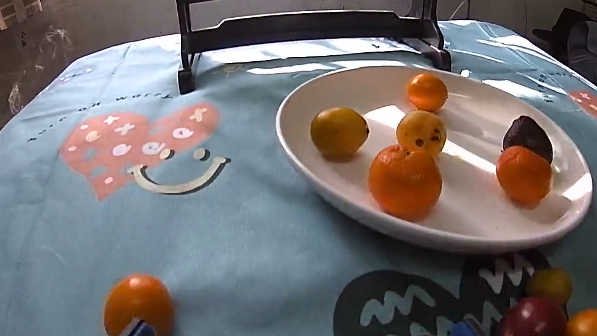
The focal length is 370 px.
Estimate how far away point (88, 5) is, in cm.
80.4
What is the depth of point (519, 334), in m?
0.140
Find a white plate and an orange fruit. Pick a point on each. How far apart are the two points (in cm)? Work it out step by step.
White plate: at (471, 219), depth ≈ 22.2 cm
Orange fruit: at (405, 181), depth ≈ 20.4 cm
Difference in the image plane ≈ 5.6 cm
Depth difference = 22.2 - 20.4 = 1.8 cm
Total distance = sqrt(difference in the image plane^2 + depth difference^2) = sqrt(5.6^2 + 1.8^2) = 5.9 cm
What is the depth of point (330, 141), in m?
0.252
